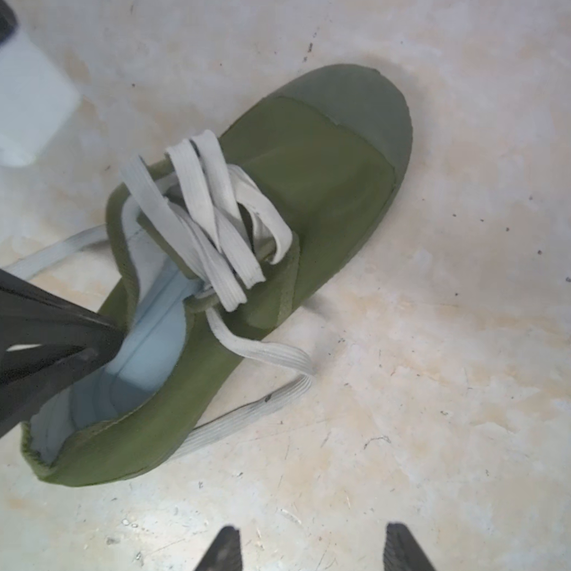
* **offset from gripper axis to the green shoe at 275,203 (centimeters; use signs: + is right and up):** (-2, 5)
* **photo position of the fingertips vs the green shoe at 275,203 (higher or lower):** lower
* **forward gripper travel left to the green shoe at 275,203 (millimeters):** 116
